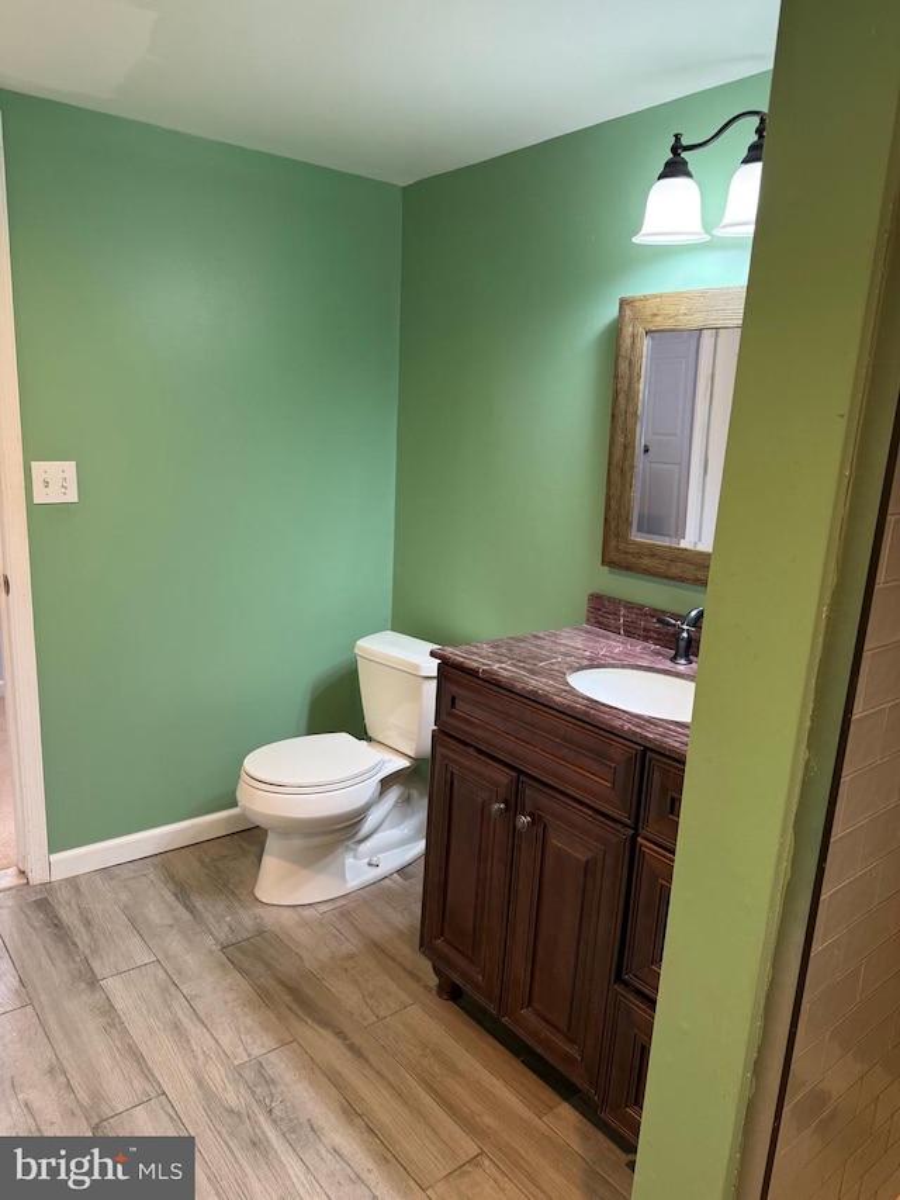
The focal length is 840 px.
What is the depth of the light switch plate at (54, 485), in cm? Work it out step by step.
Edge pixels: (31, 483), (78, 483)
Actual size ≈ 13.0 cm
Apparent size = 78 - 31 = 47 px
Depth = focal length * actual size / apparent size = 840 * 13.0 / 47 = 232.3 cm
